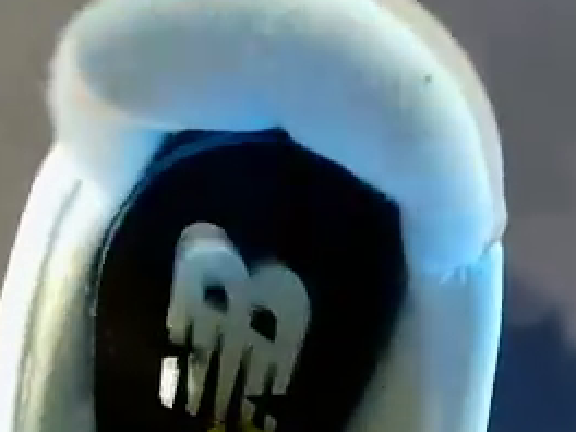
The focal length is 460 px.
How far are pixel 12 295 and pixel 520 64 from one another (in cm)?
17.8

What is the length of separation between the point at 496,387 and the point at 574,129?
0.338 ft

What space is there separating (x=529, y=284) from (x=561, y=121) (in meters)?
0.065

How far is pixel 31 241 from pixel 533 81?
17.3 centimetres

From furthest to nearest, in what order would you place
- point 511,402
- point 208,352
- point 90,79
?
point 511,402, point 208,352, point 90,79

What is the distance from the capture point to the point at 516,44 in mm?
156

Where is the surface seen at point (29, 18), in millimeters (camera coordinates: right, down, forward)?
(-102, -84, 154)

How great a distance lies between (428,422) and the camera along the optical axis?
6.5 centimetres

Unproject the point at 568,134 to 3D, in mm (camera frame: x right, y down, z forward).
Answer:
(110, -34, 154)

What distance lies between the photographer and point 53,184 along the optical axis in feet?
0.197

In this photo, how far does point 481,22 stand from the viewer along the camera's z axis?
0.513ft

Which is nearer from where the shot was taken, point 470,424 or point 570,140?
point 470,424

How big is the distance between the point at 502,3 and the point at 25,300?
189 mm

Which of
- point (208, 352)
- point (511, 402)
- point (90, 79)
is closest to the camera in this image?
point (90, 79)

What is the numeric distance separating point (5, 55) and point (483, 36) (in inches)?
7.36

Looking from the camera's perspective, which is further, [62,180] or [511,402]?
[511,402]

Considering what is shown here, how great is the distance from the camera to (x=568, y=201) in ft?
0.500

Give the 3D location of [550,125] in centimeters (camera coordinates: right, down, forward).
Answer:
(10.2, -3.7, 15.4)

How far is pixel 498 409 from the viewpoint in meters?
0.147

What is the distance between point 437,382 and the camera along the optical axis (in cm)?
6.4

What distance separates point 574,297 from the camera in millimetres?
150

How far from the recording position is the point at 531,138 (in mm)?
154

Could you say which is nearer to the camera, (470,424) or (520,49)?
(470,424)
